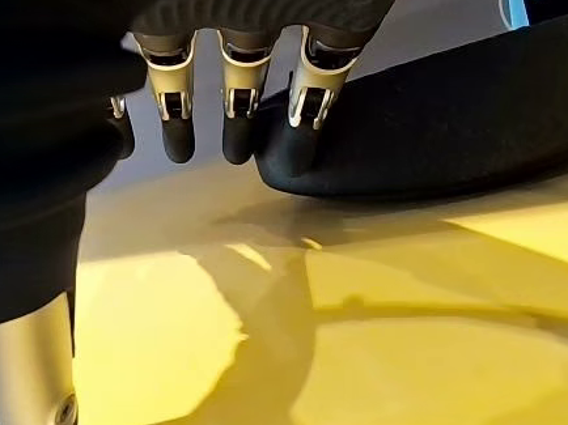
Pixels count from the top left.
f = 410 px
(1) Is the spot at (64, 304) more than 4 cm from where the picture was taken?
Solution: yes
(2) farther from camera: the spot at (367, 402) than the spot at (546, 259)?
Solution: no
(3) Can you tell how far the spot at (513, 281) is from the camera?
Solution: about 12.1 cm
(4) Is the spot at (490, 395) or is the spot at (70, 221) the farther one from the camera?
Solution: the spot at (490, 395)
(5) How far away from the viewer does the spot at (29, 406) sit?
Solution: about 7.0 cm
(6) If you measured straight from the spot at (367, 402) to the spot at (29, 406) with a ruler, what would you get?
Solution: about 7.2 cm
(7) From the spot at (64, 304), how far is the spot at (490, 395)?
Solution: about 8.8 cm
